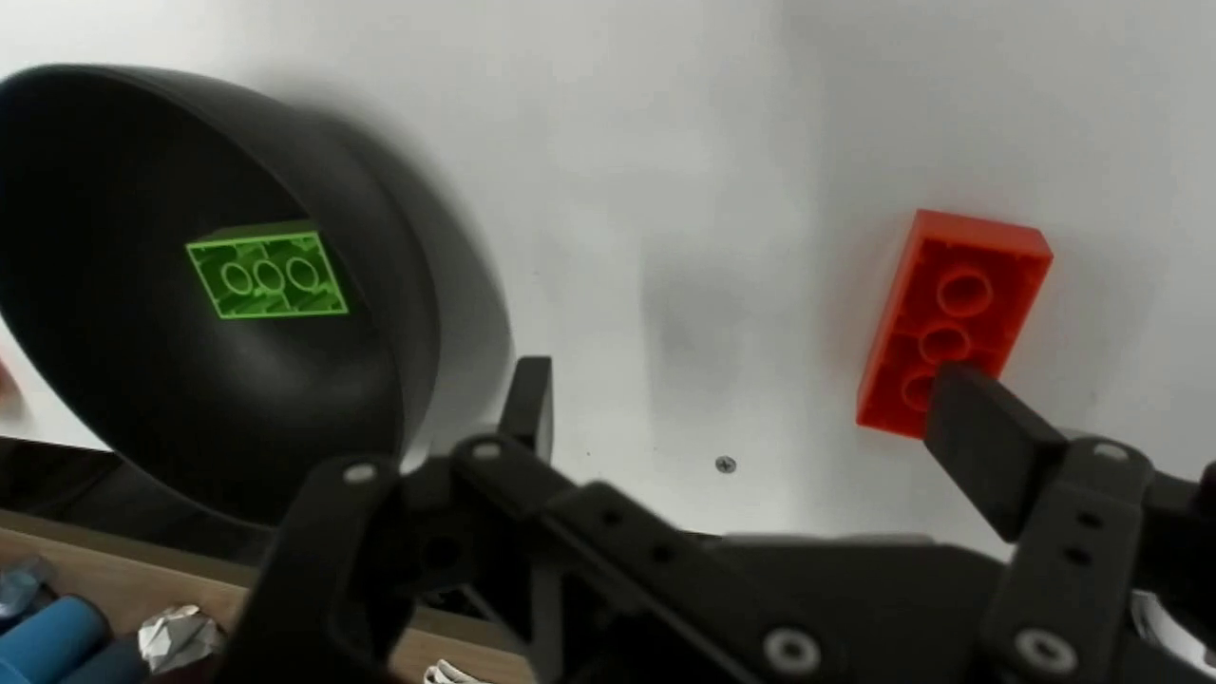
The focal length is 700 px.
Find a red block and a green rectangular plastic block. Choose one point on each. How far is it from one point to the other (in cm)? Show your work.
Red block: pixel (973, 262), depth ≈ 18.8 cm
Green rectangular plastic block: pixel (263, 267), depth ≈ 25.2 cm
Gap in the image plane ≈ 22.3 cm
Depth gap = 25.2 − 18.8 = 6.4 cm
Straight-line distance = √(gap in the image plane² + depth gap²) = √(22.3² + 6.4²) = 23.2 cm
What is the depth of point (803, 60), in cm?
19.2
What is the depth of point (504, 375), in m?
0.282
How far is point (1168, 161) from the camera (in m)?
0.175
